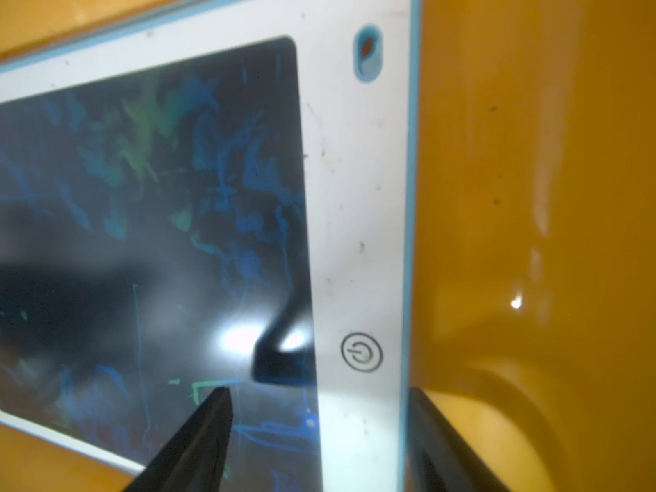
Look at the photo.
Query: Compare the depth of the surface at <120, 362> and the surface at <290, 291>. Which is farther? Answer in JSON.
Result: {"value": "surface at <120, 362>"}
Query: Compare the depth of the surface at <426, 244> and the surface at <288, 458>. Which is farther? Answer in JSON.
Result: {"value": "surface at <288, 458>"}
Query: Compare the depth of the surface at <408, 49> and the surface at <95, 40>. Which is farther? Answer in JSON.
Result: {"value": "surface at <95, 40>"}
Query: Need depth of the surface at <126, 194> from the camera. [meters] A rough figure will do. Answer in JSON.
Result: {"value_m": 0.10}
